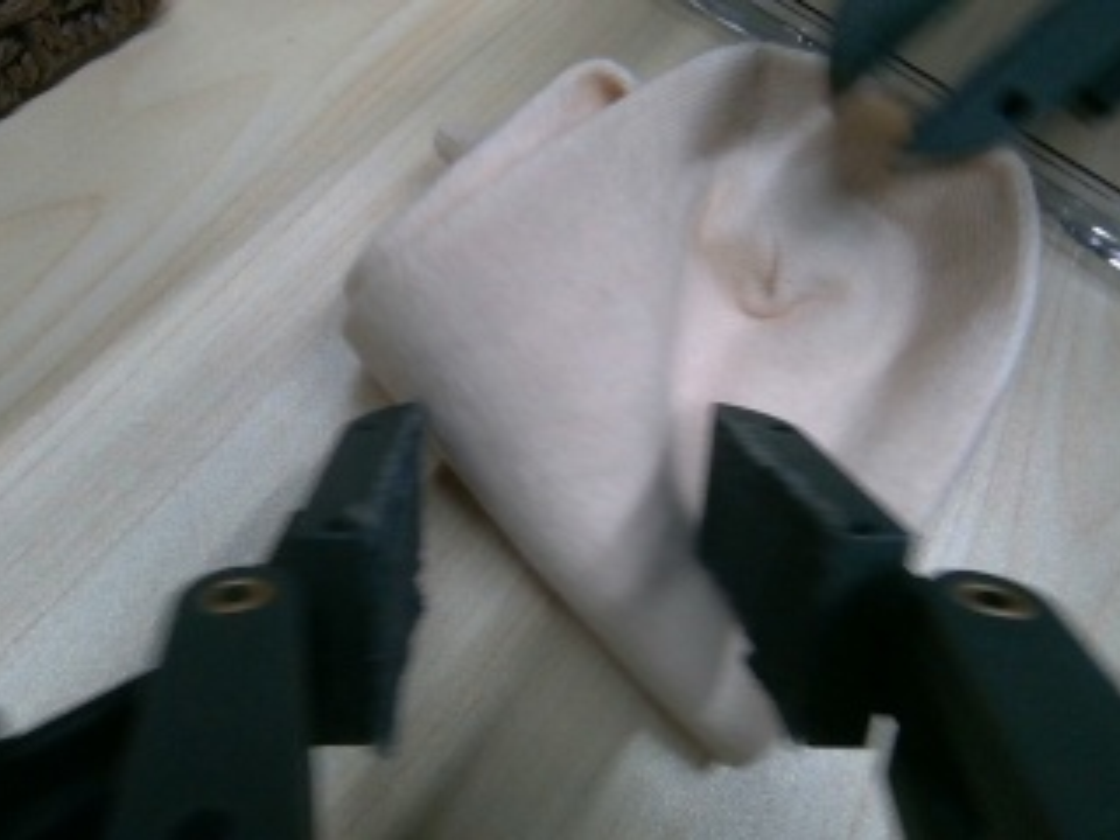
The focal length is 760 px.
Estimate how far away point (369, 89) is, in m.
0.150
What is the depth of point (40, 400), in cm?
11.4
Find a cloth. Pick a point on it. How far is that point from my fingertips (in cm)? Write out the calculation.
Where the fingertips would meet: pixel (561, 470), depth ≈ 11.4 cm
Cloth: pixel (631, 299), depth ≈ 10.1 cm
Forward = object depth − fingertip depth = 10.1 − 11.4 = -1.3 cm
Right of the fingertips ≈ 0.8 cm
Down from the fingertips ≈ -2.4 cm
Total distance = √(forward² + right² + down²) = √((-1.3)² + 0.8² + (-2.4)²) = 2.8 cm
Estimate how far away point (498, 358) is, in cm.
9.1
